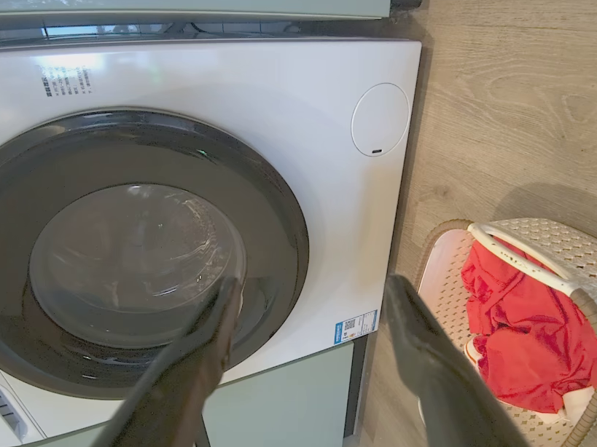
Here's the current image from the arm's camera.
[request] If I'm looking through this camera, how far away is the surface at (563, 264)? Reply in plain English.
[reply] The camera sees the surface at (563, 264) at a depth of 0.318 metres.
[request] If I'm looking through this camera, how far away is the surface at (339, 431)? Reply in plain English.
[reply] The camera sees the surface at (339, 431) at a depth of 1.019 metres.
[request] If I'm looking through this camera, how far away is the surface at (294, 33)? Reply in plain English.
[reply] The camera sees the surface at (294, 33) at a depth of 0.503 metres.
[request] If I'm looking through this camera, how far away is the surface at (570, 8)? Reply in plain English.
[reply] The camera sees the surface at (570, 8) at a depth of 0.374 metres.
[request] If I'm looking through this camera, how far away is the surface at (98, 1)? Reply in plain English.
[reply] The camera sees the surface at (98, 1) at a depth of 0.405 metres.
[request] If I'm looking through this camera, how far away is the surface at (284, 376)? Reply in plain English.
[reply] The camera sees the surface at (284, 376) at a depth of 0.806 metres.
